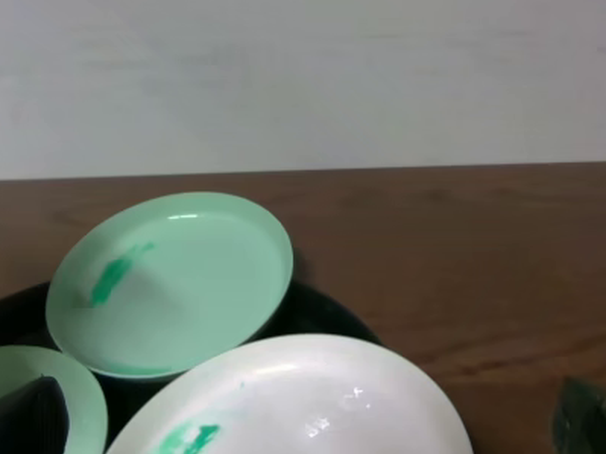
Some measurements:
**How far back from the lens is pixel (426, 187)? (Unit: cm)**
That's 55.0 cm.

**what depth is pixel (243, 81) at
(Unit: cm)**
It's about 56.9 cm away.

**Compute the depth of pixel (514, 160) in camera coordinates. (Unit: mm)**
Somewhere near 593 mm.

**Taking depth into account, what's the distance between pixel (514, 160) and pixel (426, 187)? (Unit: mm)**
130 mm or so.

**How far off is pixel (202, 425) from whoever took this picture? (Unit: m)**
Approximately 0.272 m.

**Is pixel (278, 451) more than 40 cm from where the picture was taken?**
No

